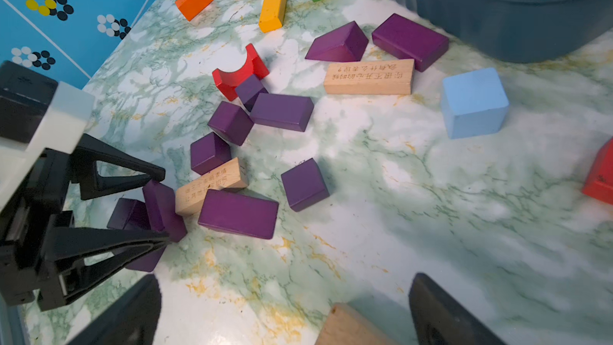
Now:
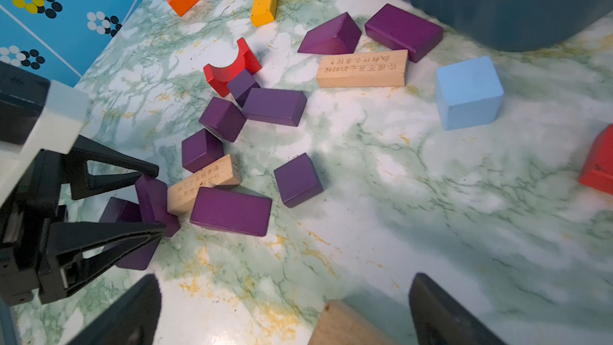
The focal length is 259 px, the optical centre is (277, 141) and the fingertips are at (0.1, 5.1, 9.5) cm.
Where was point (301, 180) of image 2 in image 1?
[308, 184]
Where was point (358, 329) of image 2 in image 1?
[364, 332]
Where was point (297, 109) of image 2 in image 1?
[304, 115]
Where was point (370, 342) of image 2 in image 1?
out of view
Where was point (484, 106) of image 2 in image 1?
[489, 116]
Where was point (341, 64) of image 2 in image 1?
[348, 72]
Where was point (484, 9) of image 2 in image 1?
[490, 22]
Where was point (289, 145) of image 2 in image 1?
[296, 150]
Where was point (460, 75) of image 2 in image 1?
[466, 85]
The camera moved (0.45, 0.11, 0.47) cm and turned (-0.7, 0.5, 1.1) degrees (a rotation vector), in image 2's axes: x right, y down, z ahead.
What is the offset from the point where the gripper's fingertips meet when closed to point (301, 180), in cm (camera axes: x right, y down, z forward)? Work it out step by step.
Same point in image 1: (308, 184)
Lens distortion: small
With the camera's turn undone = (308, 184) rotated by (0.7, -0.5, -1.1) degrees = (306, 180)
Parallax in x = 306 - 301 = 5 px, too small to triangulate
Depth by eye ≈ 19.8 cm
Right of the camera ≈ 1.9 cm
Down from the camera ≈ 2.8 cm
Offset = (right, down, depth) - fingertips = (1.9, 2.8, 19.8) - (0.1, 5.1, 9.5) = (1.8, -2.3, 10.3) cm
Between the fingers? no
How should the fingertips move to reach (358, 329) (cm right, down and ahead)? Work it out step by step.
Same point in image 1: (364, 332)
Lens distortion: small
With the camera's turn undone = (364, 332) rotated by (0.7, -0.5, -1.1) degrees = (364, 325)
Parallax in x = 364 - 358 = 6 px, too small to triangulate
Depth by eye ≈ 13.0 cm
Right of the camera ≈ 4.1 cm
Down from the camera ≈ 8.8 cm
Offset = (right, down, depth) - fingertips = (4.1, 8.8, 13.0) - (0.1, 5.1, 9.5) = (4.0, 3.7, 3.5) cm
Between the fingers? no
